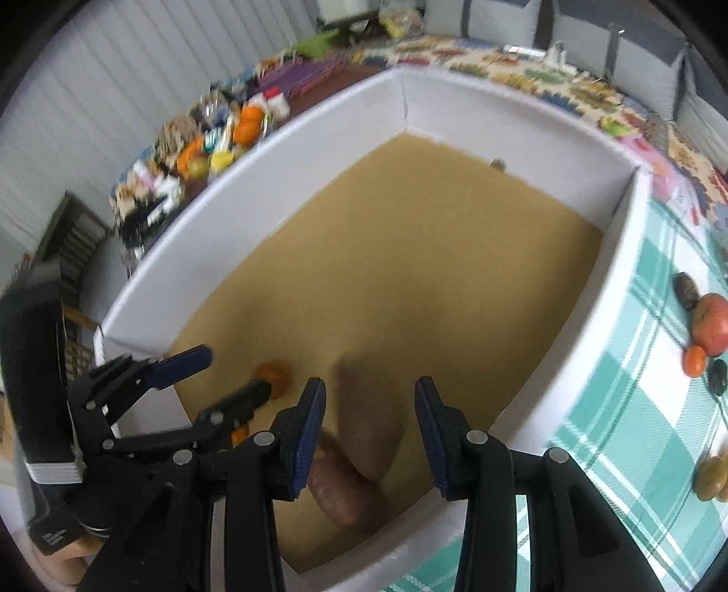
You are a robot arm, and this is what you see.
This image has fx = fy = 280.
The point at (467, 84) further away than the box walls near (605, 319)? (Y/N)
Y
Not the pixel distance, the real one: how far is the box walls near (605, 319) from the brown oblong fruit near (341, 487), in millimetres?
Measured in 3D, the distance from the box walls near (605, 319) to the brown oblong fruit near (341, 487) is 198 millimetres.
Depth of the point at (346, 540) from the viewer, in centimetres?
The camera sees the point at (346, 540) at a depth of 16.7 centimetres.
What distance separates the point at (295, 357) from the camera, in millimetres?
The distance between the lens and the point at (295, 357) is 236 millimetres.
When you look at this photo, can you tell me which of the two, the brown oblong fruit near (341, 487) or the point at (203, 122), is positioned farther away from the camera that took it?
Of the brown oblong fruit near (341, 487) and the point at (203, 122), the one farther from the camera is the point at (203, 122).
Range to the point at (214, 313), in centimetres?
In this image, the depth of the point at (214, 313) is roughly 27.8 centimetres.
